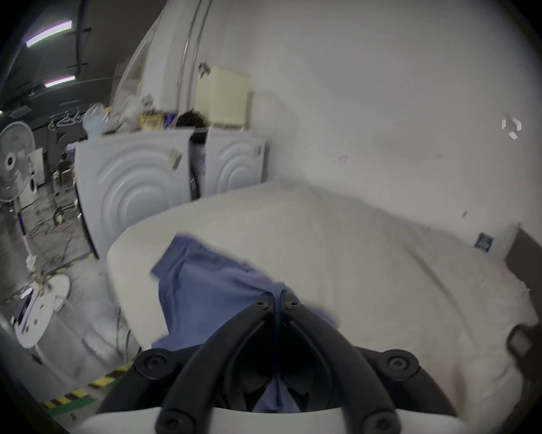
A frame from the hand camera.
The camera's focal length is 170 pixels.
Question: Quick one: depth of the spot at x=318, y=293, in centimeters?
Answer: 35.0

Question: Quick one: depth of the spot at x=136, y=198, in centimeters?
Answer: 59.5

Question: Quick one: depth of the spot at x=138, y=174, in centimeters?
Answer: 57.3

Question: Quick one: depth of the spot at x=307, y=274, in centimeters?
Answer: 40.1

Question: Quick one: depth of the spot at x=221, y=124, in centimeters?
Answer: 111.3

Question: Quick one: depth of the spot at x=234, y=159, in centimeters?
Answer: 103.0

